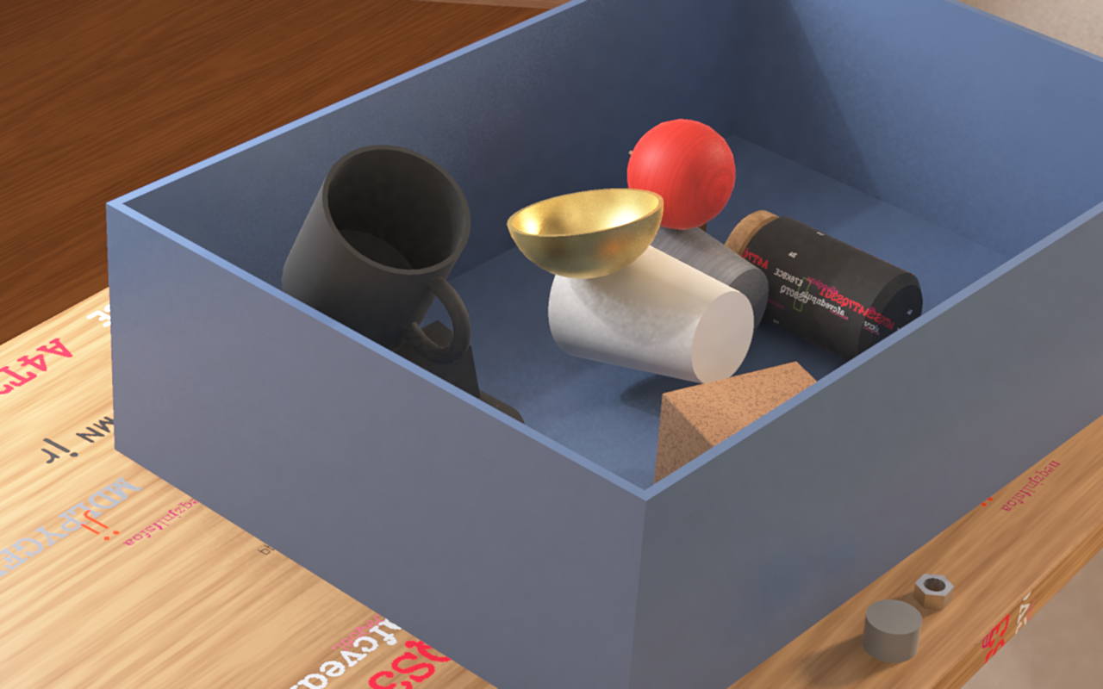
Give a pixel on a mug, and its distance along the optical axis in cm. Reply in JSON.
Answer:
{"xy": [389, 230], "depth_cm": 155.1}

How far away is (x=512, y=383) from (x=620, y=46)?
0.279 meters

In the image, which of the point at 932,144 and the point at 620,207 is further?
the point at 932,144

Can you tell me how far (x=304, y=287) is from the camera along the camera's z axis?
4.904 ft

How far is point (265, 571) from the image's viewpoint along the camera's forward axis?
5.046ft

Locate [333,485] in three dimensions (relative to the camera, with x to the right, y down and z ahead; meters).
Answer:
(-0.120, 0.078, 1.494)

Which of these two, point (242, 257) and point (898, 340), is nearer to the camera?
point (898, 340)

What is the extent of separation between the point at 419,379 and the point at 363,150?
150 mm

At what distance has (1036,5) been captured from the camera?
7.105 feet

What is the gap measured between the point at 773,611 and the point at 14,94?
2.745 m

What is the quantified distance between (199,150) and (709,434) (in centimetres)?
245.2

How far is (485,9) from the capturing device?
4.355m

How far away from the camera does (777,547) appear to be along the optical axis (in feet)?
4.766

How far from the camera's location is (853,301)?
1.714m

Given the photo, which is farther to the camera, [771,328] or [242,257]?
[771,328]

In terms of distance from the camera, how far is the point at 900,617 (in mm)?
1503

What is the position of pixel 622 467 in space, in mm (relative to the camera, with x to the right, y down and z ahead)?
(43, 74, 1640)

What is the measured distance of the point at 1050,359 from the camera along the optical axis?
64.13 inches

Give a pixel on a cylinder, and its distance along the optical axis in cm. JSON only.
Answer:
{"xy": [892, 630], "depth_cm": 149.3}
